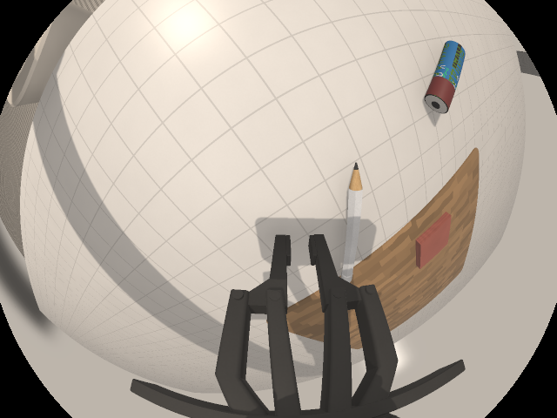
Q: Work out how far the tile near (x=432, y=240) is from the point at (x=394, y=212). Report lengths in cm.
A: 7.1
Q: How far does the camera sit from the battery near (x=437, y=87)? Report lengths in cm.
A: 6.3
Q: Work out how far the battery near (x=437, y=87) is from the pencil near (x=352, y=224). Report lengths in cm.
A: 10.6
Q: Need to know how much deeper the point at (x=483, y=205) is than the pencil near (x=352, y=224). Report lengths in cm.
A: 5.0
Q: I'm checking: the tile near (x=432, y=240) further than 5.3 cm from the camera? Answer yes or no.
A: Yes
